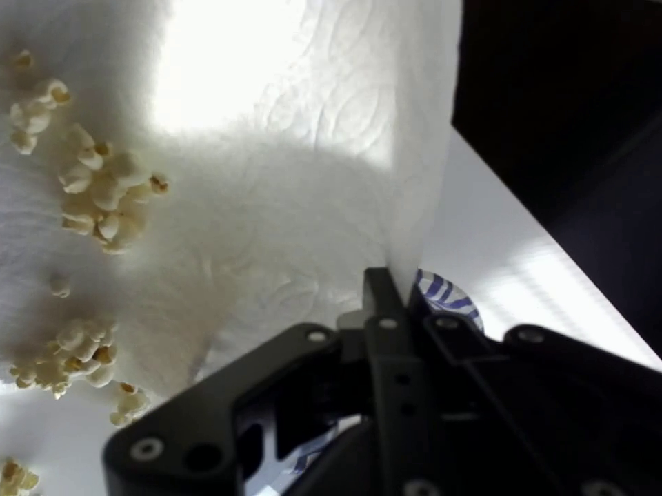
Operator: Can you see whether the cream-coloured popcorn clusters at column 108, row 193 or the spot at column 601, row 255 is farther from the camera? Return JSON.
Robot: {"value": "spot at column 601, row 255"}
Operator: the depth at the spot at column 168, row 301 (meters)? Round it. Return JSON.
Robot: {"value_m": 0.24}
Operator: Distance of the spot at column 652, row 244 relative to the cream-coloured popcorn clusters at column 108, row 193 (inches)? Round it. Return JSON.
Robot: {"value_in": 27}
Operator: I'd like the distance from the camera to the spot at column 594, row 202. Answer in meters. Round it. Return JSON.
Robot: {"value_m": 0.63}
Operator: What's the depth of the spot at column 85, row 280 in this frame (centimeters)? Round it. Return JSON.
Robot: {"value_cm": 22}
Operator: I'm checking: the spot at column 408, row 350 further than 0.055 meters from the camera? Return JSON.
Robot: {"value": true}
